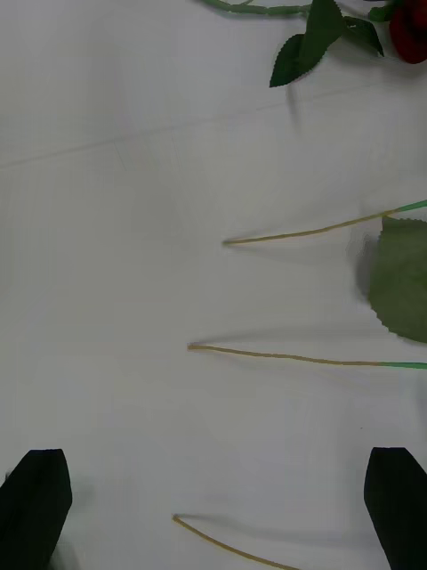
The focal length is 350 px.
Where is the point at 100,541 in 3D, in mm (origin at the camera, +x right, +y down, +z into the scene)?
(-95, 226, 305)

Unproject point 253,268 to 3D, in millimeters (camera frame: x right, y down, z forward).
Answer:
(38, -15, 295)

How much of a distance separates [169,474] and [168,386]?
0.074m

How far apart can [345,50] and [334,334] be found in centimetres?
23.9

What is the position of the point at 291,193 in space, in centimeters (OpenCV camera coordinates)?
(6.9, -7.8, 29.3)

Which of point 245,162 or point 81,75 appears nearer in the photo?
point 245,162

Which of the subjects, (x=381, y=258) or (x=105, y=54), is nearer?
(x=381, y=258)

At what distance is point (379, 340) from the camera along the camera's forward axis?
27.0 centimetres

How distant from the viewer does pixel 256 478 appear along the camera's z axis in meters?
0.281

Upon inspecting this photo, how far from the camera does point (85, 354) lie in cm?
32.3

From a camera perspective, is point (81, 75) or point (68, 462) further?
point (81, 75)

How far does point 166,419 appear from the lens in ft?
0.988

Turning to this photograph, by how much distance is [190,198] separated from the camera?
0.312 meters

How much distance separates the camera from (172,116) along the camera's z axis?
1.057 feet

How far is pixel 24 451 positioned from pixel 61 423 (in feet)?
0.160

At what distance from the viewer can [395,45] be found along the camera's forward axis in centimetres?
27.2

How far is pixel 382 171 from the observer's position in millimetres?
279

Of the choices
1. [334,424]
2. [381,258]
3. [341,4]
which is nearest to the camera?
[381,258]

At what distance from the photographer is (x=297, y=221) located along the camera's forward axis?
0.290 m

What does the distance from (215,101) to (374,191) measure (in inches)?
6.30

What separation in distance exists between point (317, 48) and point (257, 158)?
8.9cm

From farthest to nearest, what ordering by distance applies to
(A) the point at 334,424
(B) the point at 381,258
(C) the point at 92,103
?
(C) the point at 92,103
(A) the point at 334,424
(B) the point at 381,258

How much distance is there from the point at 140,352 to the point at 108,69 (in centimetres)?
27.6
